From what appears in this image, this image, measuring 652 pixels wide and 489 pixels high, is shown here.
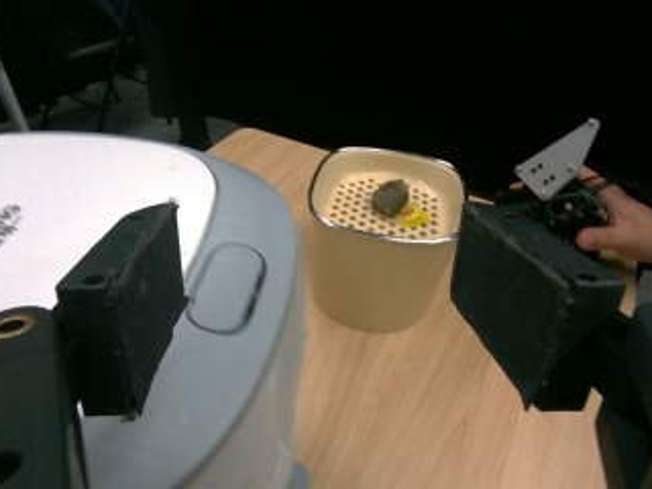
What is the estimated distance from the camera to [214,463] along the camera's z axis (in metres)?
0.120

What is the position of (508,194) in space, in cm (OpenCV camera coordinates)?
(21.3, -5.9, 53.9)

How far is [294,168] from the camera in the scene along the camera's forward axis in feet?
2.224

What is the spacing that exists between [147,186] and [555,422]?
389 mm

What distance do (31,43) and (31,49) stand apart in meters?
0.046

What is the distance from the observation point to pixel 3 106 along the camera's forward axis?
192.6cm

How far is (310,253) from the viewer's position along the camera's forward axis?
0.534 metres

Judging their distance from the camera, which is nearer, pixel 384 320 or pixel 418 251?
pixel 418 251

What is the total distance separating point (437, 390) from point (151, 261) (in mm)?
373

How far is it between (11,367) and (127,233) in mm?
36

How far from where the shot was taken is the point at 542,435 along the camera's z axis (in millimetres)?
387

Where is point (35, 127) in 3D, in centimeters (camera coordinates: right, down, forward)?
(-138.3, -55.9, 198.6)

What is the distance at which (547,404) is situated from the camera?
0.084 m

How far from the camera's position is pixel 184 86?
1.611m

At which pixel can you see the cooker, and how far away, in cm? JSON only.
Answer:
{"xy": [11, 235], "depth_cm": 16.1}

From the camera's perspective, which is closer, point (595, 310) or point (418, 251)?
point (595, 310)

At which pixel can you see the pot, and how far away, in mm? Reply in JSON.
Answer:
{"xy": [377, 276], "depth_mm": 396}

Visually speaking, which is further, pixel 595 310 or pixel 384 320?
pixel 384 320

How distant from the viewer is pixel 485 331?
99 mm
